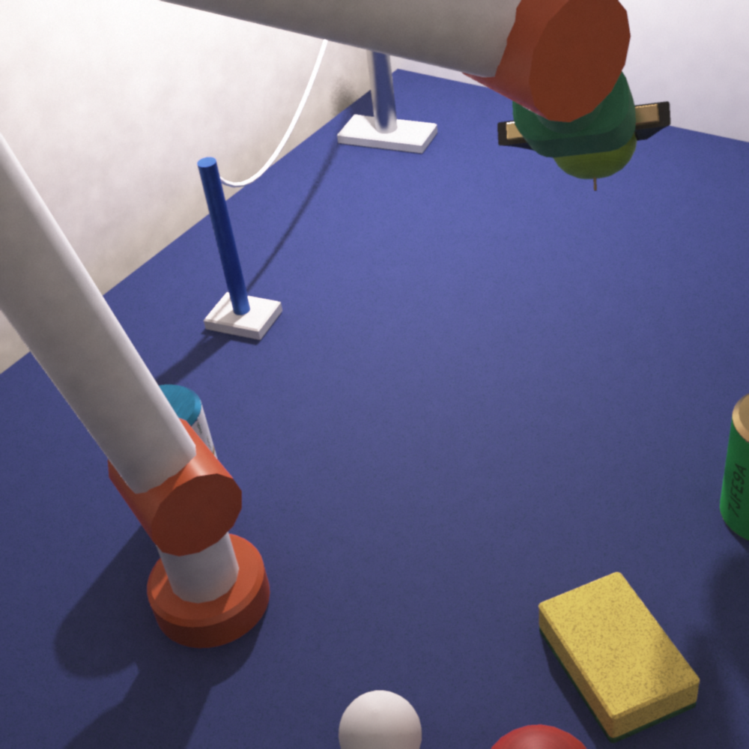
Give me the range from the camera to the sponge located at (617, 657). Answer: The depth is 0.776 m.
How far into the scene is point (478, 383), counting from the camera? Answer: Around 1.056 m.
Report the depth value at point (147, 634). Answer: The depth is 0.877 m.
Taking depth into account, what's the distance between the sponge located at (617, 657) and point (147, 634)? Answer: My estimate is 0.364 m.
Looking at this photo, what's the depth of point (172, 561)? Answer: Depth: 0.822 m.
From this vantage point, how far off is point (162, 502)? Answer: Depth: 0.752 m.
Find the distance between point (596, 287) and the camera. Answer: I'd say 1.148 m.
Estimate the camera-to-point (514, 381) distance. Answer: 1.053 m or so.
